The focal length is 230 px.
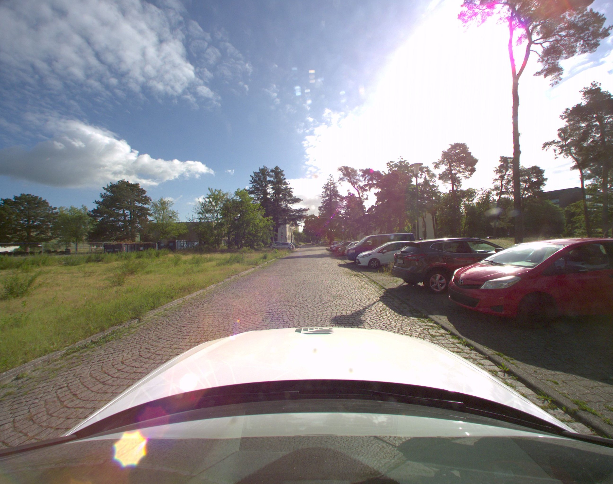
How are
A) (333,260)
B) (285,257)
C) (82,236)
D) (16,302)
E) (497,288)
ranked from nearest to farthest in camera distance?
(497,288), (16,302), (333,260), (285,257), (82,236)

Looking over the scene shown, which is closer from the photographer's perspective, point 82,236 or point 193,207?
point 193,207

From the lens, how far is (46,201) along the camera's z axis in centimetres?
6606

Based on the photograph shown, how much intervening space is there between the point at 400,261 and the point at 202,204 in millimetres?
35160

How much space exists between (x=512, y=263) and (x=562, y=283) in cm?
71

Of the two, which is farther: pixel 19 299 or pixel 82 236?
pixel 82 236

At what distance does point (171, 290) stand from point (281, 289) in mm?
3271

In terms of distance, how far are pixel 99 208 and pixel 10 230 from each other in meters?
30.6

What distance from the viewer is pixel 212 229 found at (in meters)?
35.1

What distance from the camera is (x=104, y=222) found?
54382mm

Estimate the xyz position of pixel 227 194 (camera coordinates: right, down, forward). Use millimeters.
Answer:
(-13688, -7428, 37740)

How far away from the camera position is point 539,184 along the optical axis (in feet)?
163

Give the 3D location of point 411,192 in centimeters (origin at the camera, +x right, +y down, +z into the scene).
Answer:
(2151, -1014, 4899)

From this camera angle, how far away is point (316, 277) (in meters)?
9.54

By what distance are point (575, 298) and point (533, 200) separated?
6615 cm

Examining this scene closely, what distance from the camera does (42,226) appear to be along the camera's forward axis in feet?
205

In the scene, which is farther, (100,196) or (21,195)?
(21,195)

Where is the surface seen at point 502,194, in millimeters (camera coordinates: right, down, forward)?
(48127, -11450, 57619)

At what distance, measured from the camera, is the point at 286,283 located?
8.50m

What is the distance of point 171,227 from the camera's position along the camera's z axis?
6216 cm

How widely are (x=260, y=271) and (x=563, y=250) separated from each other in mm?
11383

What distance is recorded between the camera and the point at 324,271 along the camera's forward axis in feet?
39.1

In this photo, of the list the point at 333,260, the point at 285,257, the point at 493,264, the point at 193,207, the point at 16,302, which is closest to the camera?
the point at 493,264
